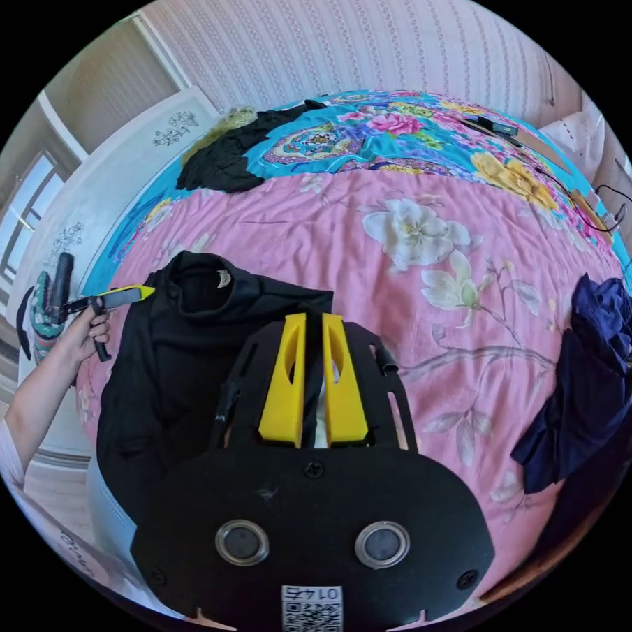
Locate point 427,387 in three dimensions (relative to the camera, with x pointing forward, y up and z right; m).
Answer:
(0.148, -0.062, 0.098)

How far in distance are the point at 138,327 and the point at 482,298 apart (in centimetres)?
49.4

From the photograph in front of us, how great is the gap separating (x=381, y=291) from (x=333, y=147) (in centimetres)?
41.5

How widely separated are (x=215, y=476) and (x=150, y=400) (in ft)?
1.008

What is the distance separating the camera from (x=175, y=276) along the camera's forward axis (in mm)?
268

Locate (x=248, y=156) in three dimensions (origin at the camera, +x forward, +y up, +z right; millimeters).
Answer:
(481, 510, -214)

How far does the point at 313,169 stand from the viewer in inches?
13.17

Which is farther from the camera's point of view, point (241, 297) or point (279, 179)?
point (279, 179)

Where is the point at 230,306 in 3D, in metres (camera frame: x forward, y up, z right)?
(0.199, 0.010, -0.093)

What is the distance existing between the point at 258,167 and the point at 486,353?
1.918 feet

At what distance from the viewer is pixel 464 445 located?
120 mm

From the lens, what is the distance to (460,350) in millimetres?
148

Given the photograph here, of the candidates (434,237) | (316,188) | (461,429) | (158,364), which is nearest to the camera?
(461,429)

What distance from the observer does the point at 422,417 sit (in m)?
0.141

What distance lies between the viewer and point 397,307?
0.179m

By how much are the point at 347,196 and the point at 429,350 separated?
23.3 cm

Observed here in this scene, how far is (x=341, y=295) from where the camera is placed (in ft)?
0.673

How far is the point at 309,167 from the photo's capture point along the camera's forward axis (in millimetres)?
341

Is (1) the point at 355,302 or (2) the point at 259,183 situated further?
(2) the point at 259,183

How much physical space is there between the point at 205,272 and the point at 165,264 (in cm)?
17.5

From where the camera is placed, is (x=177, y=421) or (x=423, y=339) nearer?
(x=423, y=339)

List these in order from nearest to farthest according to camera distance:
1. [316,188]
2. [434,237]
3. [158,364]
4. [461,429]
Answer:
[461,429], [434,237], [158,364], [316,188]

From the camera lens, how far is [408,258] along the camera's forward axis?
19.5 centimetres
